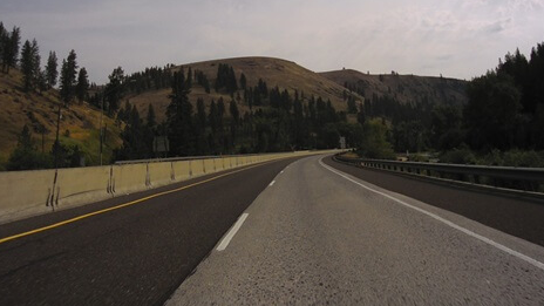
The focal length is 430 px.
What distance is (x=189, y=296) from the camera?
14.0 feet

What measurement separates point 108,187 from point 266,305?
12808 mm

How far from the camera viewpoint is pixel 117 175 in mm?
16354

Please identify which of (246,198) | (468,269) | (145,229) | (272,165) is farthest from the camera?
(272,165)

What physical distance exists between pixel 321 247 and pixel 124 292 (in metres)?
3.24

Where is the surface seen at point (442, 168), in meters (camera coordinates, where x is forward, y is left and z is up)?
(20.09, -7.84, -0.70)

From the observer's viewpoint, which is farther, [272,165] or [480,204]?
[272,165]

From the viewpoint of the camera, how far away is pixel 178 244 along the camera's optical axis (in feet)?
22.6

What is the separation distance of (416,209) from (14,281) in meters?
8.97

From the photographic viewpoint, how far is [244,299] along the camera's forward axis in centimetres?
419

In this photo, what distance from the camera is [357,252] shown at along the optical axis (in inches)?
247

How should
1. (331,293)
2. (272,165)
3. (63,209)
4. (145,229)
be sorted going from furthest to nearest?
(272,165) → (63,209) → (145,229) → (331,293)

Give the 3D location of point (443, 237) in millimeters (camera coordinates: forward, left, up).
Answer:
(7215, -2828, -1395)

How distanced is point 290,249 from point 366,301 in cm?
262

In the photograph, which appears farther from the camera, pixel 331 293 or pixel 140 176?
pixel 140 176

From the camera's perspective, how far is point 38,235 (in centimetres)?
767

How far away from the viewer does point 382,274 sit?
5014mm

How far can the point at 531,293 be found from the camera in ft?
14.0

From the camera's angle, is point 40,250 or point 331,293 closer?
point 331,293

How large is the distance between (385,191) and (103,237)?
439 inches

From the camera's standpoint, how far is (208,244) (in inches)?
273

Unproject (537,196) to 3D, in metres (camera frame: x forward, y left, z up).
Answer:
(12.51, -7.52, -1.23)

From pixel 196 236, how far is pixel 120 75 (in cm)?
5345
